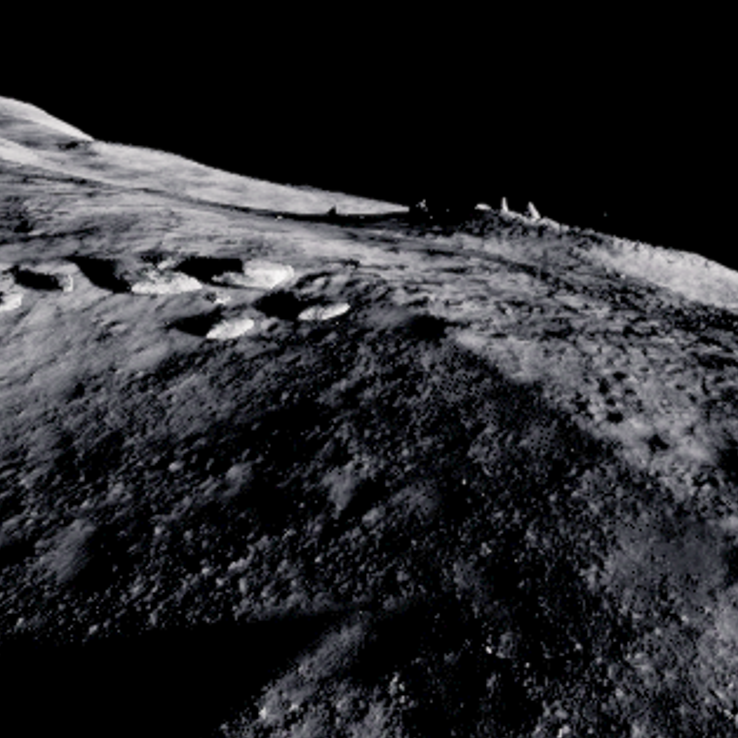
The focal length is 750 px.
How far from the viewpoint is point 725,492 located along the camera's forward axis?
33.7 ft

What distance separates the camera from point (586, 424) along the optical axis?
11.5 meters

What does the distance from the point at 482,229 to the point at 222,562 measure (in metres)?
73.9

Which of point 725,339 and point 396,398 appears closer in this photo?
point 396,398

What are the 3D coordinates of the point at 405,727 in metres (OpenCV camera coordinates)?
(0.27, 2.98, 6.36)

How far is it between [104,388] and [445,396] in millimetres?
5282

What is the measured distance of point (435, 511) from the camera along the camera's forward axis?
9.26 metres

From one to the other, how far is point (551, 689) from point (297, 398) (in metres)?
5.77

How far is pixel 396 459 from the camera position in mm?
10247

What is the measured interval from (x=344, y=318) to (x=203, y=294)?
2815 millimetres

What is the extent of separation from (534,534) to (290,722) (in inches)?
155

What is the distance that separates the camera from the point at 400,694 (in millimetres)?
6687

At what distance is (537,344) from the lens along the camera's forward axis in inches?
590

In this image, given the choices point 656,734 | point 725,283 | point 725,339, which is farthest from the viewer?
point 725,283

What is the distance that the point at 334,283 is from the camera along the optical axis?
16998mm

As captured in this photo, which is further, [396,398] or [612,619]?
[396,398]

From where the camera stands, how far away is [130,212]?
2005 centimetres

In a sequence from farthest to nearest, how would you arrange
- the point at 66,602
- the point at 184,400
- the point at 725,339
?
the point at 725,339 → the point at 184,400 → the point at 66,602

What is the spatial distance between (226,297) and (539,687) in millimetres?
9802

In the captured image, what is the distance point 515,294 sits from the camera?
72.3 ft

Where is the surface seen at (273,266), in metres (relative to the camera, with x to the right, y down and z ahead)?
(-2.06, -2.16, 15.85)

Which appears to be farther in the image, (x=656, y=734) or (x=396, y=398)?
(x=396, y=398)

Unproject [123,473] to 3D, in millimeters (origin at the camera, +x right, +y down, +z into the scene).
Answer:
(-3151, 1345, 9227)
